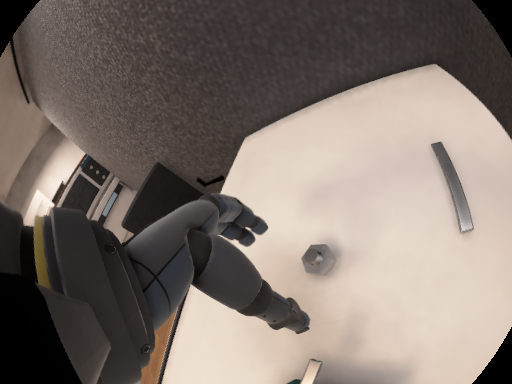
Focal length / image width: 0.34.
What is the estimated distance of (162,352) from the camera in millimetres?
1183

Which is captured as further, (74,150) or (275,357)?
(74,150)

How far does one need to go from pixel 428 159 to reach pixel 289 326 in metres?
0.248

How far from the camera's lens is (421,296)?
8.9cm

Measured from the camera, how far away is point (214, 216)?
9.6 centimetres

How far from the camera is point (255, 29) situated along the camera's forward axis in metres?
0.276

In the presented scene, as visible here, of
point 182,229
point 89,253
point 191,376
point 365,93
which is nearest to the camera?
point 89,253

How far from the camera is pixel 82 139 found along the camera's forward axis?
93.0cm

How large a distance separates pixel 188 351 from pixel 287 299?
1.039 ft

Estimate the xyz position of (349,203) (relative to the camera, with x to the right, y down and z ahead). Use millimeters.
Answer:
(124, 15, 208)

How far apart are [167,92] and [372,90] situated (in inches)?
24.16

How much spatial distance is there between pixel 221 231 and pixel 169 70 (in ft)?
1.778

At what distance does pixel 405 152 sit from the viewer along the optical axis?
176 millimetres

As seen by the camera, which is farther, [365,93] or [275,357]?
[365,93]

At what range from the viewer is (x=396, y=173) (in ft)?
0.577

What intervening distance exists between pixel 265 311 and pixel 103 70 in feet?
2.970

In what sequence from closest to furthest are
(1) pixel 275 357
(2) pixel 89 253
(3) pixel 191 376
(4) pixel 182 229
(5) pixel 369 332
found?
(2) pixel 89 253
(4) pixel 182 229
(5) pixel 369 332
(1) pixel 275 357
(3) pixel 191 376

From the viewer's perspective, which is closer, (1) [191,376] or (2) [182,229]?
(2) [182,229]

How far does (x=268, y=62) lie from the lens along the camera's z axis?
34.7cm

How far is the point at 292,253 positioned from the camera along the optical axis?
22.7 cm

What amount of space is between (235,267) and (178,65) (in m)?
0.565

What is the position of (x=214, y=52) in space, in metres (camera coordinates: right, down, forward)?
(-0.109, -0.365, 0.344)

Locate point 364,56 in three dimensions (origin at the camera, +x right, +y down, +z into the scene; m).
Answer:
(0.246, -0.307, 0.254)
